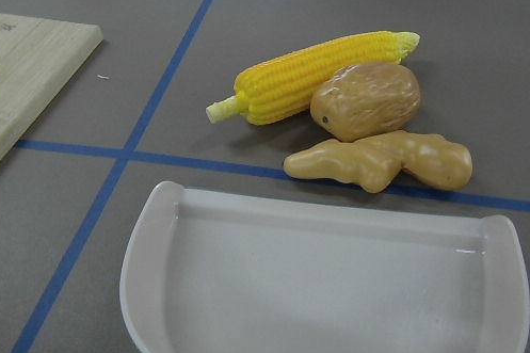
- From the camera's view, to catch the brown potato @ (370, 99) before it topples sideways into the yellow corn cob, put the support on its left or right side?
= left
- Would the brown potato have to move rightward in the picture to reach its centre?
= no
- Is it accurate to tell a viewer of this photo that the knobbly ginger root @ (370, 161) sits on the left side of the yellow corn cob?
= no
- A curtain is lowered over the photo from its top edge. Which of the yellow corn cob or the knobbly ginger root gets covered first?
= the yellow corn cob
